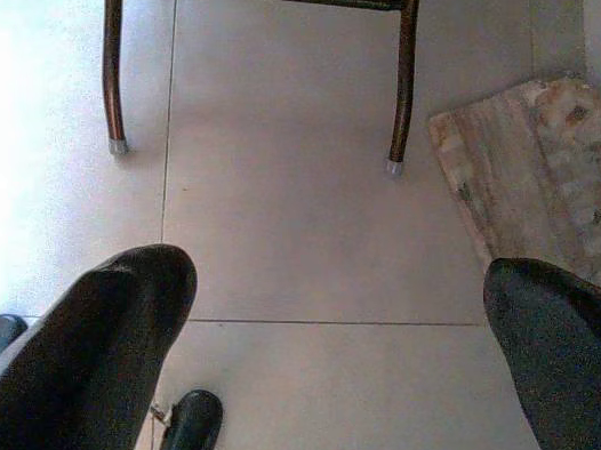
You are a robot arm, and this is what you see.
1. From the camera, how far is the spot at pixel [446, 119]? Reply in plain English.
The spot at pixel [446, 119] lies at roughly 69.5cm from the camera.
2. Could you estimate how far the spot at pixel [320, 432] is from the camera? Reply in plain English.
Measured from the camera, the spot at pixel [320, 432] is 62.0cm away.
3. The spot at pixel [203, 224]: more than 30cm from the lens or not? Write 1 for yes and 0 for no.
1
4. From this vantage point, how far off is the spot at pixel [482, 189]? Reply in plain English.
Looking through the camera, the spot at pixel [482, 189] is about 68.2cm away.
